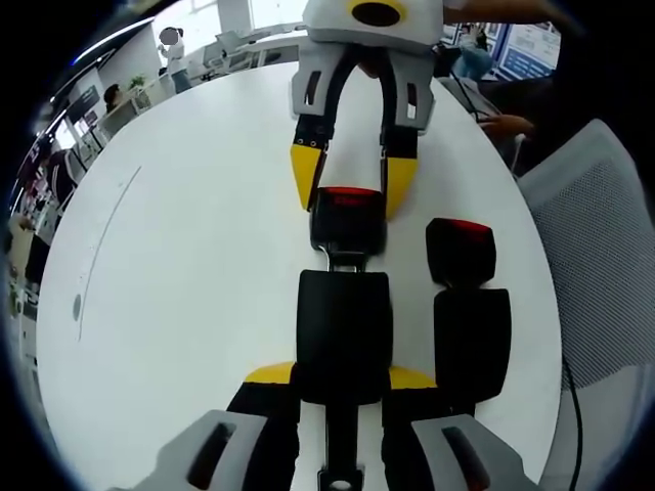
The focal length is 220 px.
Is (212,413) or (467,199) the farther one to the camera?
(467,199)

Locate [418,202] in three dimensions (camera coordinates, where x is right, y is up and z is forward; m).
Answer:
(0.072, 0.052, 0.177)

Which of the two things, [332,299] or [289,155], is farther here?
[289,155]

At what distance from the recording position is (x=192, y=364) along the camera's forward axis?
0.400 feet

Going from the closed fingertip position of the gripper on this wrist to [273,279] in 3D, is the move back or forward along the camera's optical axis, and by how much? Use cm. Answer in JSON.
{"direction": "forward", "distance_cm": 3.3}

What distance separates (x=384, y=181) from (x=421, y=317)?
0.100m

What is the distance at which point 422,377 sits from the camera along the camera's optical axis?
0.084 meters

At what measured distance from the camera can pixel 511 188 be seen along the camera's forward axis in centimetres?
19.3

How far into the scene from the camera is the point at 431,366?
0.124 m

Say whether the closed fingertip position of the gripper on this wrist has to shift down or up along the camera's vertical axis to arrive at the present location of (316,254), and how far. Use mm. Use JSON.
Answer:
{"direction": "up", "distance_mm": 63}

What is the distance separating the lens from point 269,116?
0.787 ft

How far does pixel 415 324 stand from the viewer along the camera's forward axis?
13.6 cm

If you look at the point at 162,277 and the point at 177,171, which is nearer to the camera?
the point at 162,277

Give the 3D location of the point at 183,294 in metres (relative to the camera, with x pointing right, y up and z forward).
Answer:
(-0.124, -0.027, 0.143)

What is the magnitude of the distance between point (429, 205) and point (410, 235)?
40 mm

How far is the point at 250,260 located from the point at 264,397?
0.106 meters

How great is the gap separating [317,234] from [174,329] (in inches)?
5.44

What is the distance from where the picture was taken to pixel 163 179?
0.199m

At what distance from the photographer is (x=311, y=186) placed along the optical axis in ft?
0.491

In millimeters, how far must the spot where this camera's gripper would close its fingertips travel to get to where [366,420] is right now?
48

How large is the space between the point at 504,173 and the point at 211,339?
0.362m

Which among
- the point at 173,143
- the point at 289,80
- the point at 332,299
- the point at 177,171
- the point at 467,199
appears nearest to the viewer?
the point at 332,299

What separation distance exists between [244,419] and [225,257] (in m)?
0.128

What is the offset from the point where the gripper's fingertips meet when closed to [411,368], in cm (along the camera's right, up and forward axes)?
(4.7, -1.3, 0.9)

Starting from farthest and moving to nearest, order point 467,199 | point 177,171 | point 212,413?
1. point 177,171
2. point 467,199
3. point 212,413

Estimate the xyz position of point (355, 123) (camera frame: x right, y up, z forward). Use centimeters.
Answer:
(2.4, 16.8, 22.6)

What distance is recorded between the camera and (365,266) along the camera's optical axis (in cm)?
15.2
